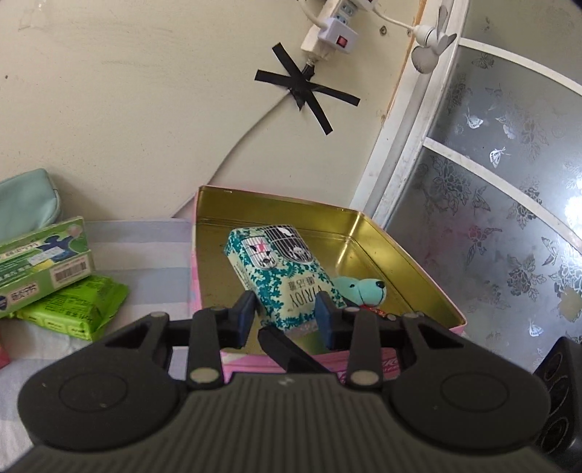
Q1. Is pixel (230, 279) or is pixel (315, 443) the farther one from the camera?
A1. Pixel (230, 279)

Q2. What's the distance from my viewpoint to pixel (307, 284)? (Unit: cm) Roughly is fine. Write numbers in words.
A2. Fifteen centimetres

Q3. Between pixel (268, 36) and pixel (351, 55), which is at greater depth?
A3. Pixel (351, 55)

